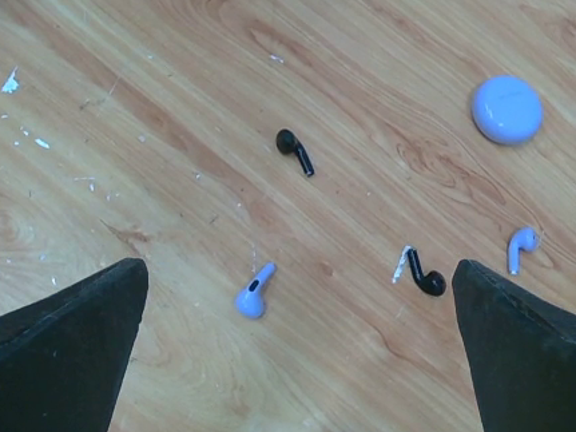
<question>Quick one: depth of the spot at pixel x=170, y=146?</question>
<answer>0.313 metres, roughly.</answer>
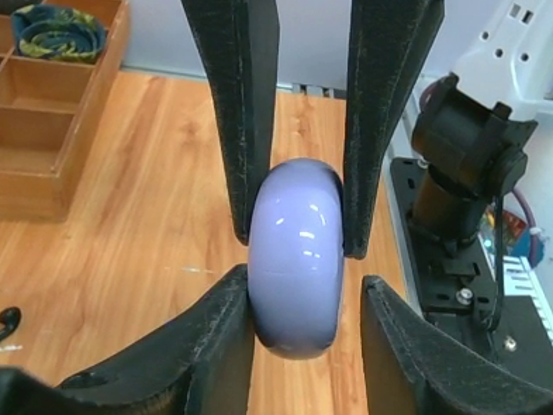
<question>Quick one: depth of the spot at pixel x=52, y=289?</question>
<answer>0.416 metres, roughly.</answer>
